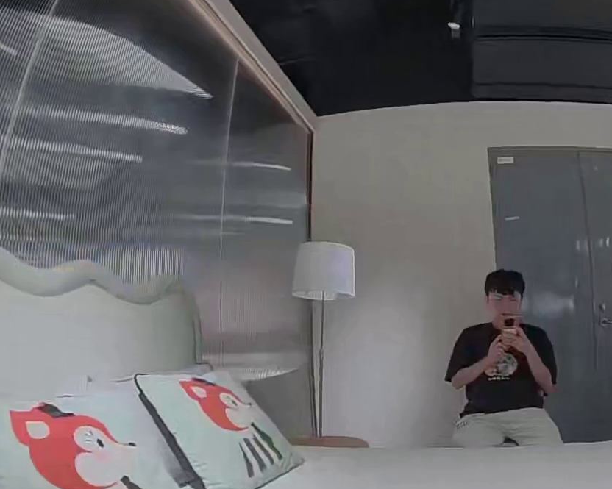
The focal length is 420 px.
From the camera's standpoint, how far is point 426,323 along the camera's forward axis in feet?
9.365

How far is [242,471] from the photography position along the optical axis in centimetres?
96.3

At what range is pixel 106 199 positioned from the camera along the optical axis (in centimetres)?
141.6

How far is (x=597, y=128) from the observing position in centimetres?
272.0

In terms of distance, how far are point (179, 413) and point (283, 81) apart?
2500 millimetres

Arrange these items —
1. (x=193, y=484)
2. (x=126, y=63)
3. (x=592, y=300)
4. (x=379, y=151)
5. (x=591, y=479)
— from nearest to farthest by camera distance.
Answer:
1. (x=591, y=479)
2. (x=193, y=484)
3. (x=126, y=63)
4. (x=592, y=300)
5. (x=379, y=151)

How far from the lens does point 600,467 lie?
31.98 inches

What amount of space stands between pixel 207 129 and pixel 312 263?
0.936m

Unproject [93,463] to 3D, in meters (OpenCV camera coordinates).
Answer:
(-0.403, 0.350, 0.631)

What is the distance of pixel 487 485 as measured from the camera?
0.839 m

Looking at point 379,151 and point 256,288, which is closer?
point 256,288

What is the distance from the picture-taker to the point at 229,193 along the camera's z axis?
2.270m

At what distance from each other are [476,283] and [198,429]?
2350 millimetres

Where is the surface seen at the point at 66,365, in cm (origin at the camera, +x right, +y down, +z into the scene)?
(-69.3, 28.6, 105.6)

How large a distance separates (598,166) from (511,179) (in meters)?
0.713

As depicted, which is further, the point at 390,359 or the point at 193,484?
the point at 390,359

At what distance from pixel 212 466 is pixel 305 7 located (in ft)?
12.168

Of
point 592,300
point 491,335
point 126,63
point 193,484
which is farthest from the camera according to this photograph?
point 592,300

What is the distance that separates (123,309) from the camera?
136.1cm

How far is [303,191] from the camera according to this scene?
333.1cm

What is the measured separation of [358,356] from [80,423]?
2.466 m

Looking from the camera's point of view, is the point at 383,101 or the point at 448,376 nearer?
the point at 448,376

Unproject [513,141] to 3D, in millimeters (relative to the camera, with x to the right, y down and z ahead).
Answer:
(1527, -866, 2944)
